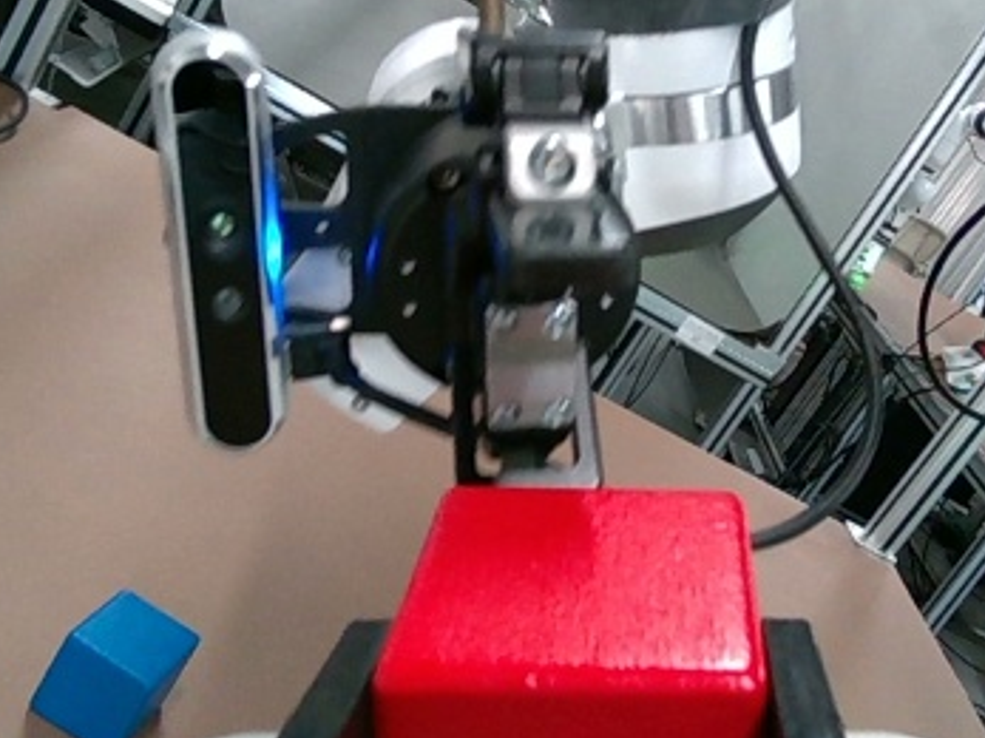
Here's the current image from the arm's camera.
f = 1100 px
Q1. If something moved straight from the lens to each object at the same pace, which trip, to the blue block seen at [114, 668] or the red block seen at [569, 676], would be quicker?
A1. The red block.

Q2. If both were the same real size, which would look smaller in the photo: the blue block seen at [114, 668] or the red block seen at [569, 676]?
A2. The blue block.

Q3. Imagine a barrier running down the right edge of the frame. Which would be nearer to it sideways, the blue block seen at [114, 668] or the red block seen at [569, 676]?
A3. The red block.

Q4. Which sideways nudge to the blue block seen at [114, 668] is the risky one with the red block seen at [569, 676] nearby, left or right from the camera's view?
A4. Right.

